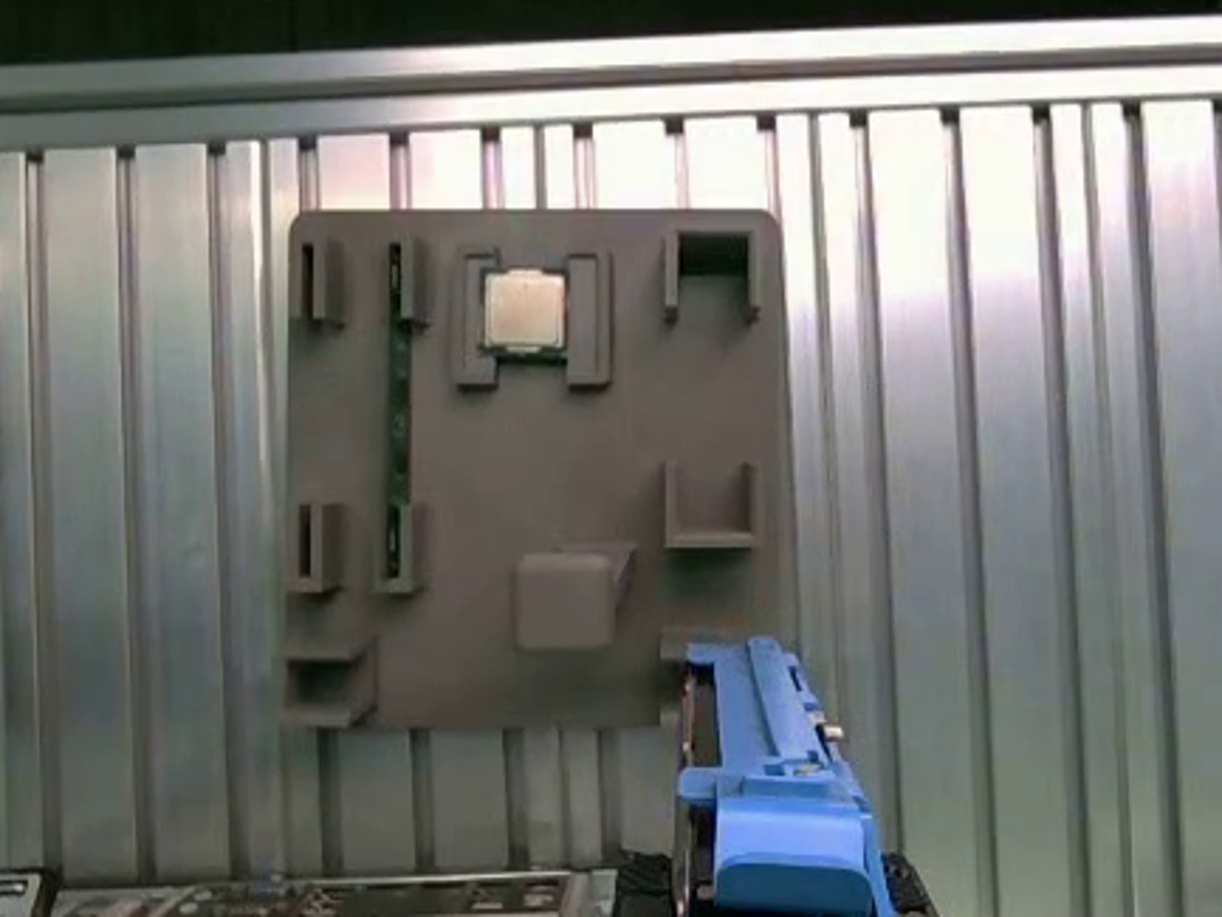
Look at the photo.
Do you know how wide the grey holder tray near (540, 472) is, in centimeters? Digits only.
21.0
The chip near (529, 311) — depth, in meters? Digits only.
0.456
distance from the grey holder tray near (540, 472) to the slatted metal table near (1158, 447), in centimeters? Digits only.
26.3
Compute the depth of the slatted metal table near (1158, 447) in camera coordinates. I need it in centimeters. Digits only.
47.7
